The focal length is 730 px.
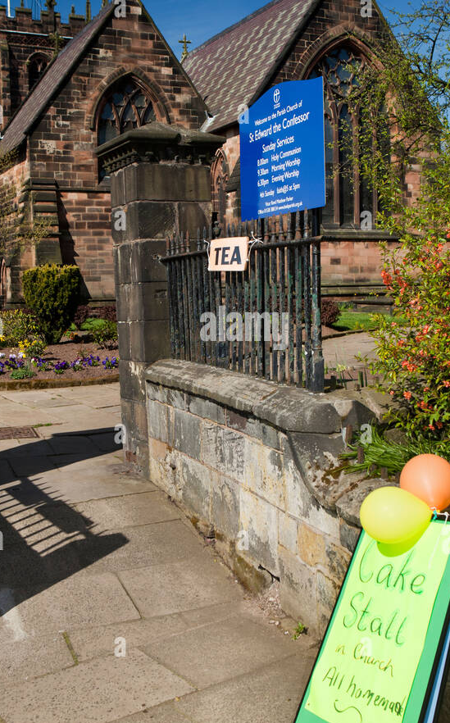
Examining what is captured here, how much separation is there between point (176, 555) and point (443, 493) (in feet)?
9.45

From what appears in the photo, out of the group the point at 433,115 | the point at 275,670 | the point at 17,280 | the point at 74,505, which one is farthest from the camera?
the point at 17,280

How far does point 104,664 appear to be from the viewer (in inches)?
158

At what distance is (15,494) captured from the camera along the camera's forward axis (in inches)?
274

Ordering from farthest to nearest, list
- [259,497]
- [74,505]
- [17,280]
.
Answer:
[17,280]
[74,505]
[259,497]

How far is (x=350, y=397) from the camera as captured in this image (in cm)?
437

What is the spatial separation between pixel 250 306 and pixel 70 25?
4062cm

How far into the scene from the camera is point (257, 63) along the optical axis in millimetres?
22669

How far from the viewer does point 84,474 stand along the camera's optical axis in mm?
7561

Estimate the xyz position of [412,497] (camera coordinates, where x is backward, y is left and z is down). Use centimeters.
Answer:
(-315, -82, 59)

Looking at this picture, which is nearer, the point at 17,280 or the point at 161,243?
the point at 161,243

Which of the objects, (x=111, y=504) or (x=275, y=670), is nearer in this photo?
(x=275, y=670)

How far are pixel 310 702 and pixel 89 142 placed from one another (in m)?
20.9

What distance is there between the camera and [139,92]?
22635mm

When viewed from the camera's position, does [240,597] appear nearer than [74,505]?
Yes

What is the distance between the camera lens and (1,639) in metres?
4.31

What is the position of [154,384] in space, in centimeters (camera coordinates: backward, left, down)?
(-697, 67, 22)

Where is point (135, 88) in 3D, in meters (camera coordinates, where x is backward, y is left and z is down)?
(-22.59, 2.75, -8.42)

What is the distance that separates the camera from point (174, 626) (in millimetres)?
4456

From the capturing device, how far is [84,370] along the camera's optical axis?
14.7 m

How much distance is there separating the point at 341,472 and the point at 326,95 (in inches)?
771

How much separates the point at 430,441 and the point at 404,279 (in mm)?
990

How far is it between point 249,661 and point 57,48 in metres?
35.8
